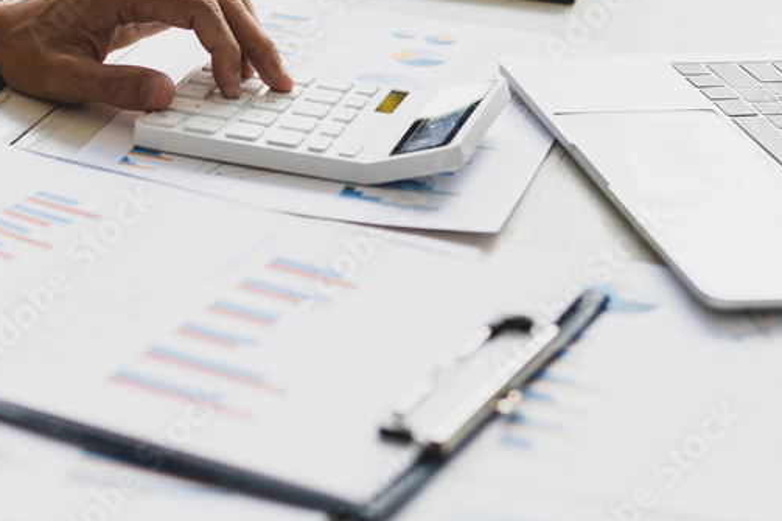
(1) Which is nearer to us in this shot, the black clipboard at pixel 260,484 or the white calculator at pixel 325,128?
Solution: the black clipboard
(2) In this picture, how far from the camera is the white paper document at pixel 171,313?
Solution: 613 millimeters
